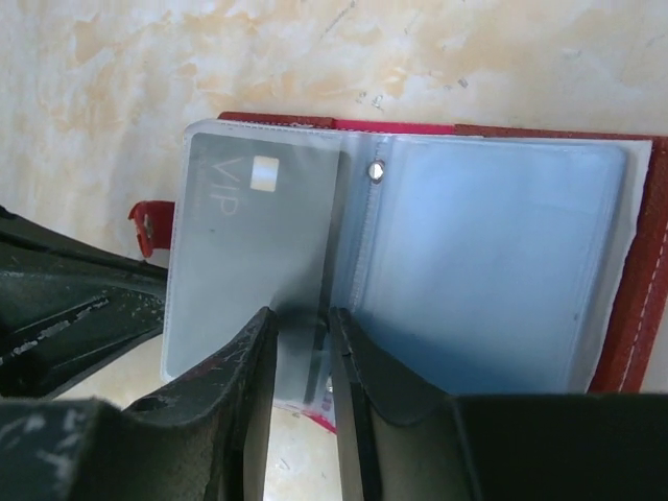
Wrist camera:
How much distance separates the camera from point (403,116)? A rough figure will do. approx. 146 millimetres
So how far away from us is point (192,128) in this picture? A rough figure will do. approx. 149 millimetres
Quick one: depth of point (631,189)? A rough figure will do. approx. 102 millimetres
